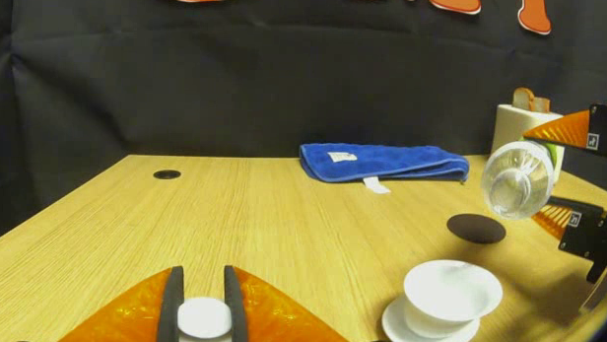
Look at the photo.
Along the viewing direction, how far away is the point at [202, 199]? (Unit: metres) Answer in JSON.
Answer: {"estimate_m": 0.496}
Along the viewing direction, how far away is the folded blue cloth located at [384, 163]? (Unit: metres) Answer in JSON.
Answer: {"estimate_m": 0.651}
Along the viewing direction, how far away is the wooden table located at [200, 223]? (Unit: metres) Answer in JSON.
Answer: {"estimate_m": 0.415}
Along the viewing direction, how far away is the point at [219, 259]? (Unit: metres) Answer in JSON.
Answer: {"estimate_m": 0.332}
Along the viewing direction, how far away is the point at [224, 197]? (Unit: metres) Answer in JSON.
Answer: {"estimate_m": 0.516}
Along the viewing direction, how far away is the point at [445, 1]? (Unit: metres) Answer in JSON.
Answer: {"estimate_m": 0.567}
